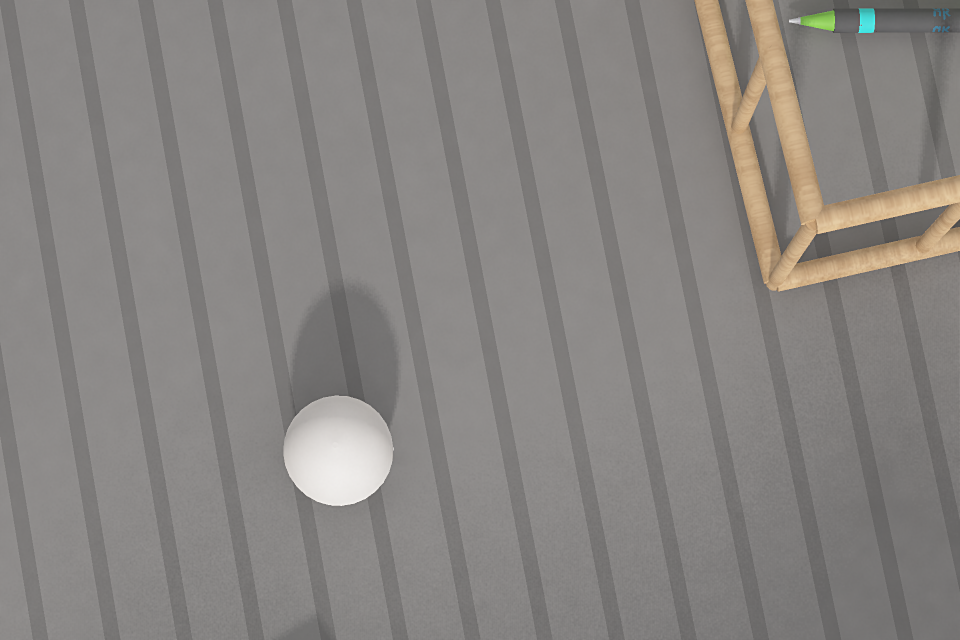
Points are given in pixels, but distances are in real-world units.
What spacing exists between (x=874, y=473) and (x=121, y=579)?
0.247 metres

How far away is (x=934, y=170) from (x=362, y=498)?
0.716 feet

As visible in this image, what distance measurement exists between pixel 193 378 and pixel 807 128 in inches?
8.62

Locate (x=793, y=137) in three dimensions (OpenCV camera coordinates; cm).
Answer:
(9.0, -5.2, 74.6)

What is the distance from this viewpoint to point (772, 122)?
0.862 meters

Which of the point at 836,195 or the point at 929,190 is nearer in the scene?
the point at 929,190

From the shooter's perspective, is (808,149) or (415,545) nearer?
(808,149)

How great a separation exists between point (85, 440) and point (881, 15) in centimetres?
29.7

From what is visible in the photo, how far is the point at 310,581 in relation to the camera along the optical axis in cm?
84.0

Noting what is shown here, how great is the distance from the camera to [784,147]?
0.748 meters

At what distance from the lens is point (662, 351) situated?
85.1cm

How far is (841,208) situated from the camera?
2.438ft

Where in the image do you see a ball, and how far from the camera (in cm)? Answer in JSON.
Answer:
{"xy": [338, 450], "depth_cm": 81.1}

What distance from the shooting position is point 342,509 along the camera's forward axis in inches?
33.21

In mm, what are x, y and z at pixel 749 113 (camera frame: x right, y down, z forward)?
(85, -65, 823)

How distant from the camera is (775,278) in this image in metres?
0.833

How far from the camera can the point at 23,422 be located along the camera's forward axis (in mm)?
848
